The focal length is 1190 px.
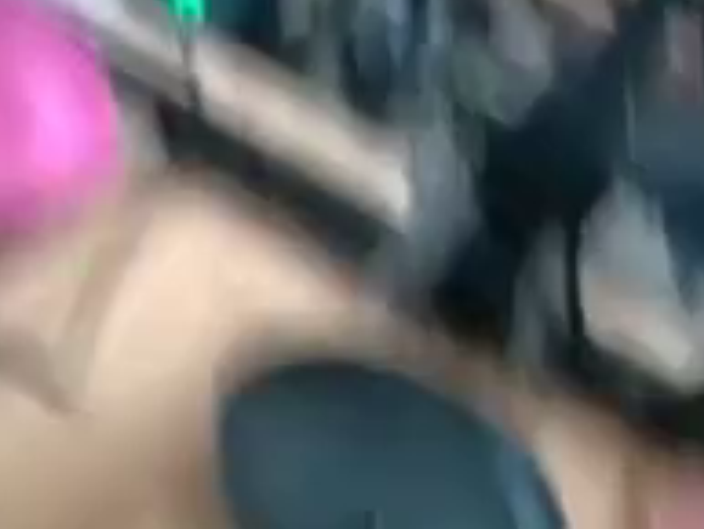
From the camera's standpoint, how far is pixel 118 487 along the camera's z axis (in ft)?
1.801

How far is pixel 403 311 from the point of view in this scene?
775 mm

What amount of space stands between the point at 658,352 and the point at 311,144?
29.5 cm

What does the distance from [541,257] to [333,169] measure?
0.188m

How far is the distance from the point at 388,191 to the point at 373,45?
208.4cm

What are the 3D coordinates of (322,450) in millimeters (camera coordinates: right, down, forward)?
(-14, 98, 618)

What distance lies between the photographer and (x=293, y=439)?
0.616 metres

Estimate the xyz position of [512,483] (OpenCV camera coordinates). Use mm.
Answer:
(89, 121, 640)

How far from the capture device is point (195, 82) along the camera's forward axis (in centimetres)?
88.5

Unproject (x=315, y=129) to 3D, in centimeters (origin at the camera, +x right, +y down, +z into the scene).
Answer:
(-2.5, -10.1, 91.2)

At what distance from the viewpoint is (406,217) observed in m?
0.839

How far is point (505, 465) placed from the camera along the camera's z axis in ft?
2.123

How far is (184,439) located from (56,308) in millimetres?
103

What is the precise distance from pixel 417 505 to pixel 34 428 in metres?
0.196

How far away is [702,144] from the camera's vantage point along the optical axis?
2.098 metres

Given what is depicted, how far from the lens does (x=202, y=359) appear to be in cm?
65.1

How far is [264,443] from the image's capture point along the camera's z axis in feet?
1.980
